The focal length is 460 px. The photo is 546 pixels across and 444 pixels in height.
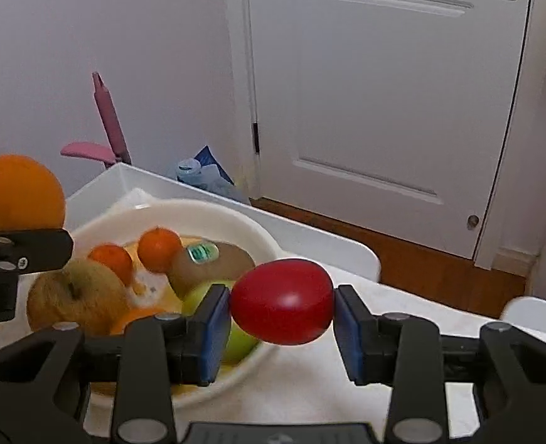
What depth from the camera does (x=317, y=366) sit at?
0.31 meters

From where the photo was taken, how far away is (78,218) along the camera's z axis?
41.8cm

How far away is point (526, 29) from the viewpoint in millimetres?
901

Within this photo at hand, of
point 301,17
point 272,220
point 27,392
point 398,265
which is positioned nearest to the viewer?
point 27,392

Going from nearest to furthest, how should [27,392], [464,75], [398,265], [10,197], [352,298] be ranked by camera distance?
[27,392] → [352,298] → [10,197] → [464,75] → [398,265]

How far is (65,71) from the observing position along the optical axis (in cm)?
86.9

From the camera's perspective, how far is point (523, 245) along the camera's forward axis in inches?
49.73

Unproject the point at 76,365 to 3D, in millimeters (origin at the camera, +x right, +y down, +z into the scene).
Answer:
(-38, 28, 82)

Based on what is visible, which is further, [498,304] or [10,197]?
[498,304]

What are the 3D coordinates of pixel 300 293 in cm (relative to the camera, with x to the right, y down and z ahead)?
(0.8, 2.0, 13.3)

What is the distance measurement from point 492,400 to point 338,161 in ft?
4.52

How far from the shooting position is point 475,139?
114.5cm

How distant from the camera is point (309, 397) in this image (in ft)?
0.97

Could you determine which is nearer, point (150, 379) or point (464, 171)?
point (150, 379)

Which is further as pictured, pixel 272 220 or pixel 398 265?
pixel 398 265

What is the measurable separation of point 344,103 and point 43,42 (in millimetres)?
822

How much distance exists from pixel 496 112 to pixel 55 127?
1.04 m

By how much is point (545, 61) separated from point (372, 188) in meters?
0.66

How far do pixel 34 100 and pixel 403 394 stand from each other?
3.086ft

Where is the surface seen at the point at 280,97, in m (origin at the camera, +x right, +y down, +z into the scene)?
(0.024, -0.375, 1.385)

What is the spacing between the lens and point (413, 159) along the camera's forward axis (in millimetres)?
1284

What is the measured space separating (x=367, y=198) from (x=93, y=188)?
1.13 meters

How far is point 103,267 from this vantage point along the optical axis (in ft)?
1.01
